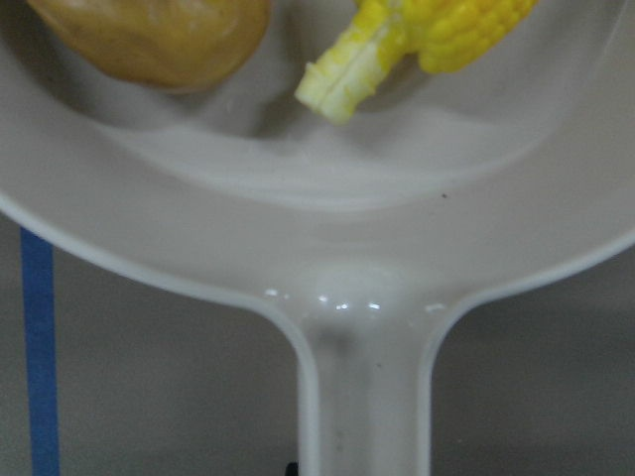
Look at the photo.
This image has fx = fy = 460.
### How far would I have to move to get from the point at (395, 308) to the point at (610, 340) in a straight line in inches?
4.9 in

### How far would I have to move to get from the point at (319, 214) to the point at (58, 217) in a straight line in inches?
3.1 in

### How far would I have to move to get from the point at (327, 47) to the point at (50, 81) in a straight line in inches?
3.4 in

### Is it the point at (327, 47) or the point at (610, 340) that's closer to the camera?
The point at (327, 47)

